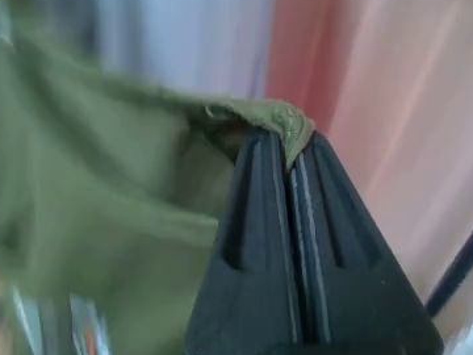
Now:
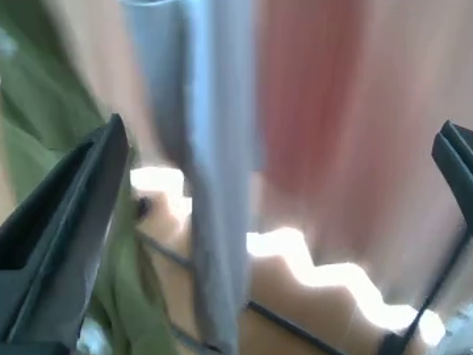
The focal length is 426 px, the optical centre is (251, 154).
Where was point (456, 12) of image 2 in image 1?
[449, 41]
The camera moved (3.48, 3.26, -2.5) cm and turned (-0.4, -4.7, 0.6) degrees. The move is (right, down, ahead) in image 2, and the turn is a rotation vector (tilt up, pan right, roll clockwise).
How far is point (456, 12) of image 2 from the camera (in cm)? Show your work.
Same point in image 1: (449, 41)
Lens distortion: small
Without the rotation = (449, 41) rotated by (0.4, 4.7, -0.6) degrees = (492, 31)
Disparity in x = 492 - 456 = 36 px
Pixels from centre = 492 - 251 = 241 px
Depth = (focal length × move right - pixels from centre × move ahead) / disparity = (426 × 3.48 - 241 × (-2.5)) / 36 = (1482.48 - (-602.5)) / 36 = 2084.98 / 36 = 57.9 cm
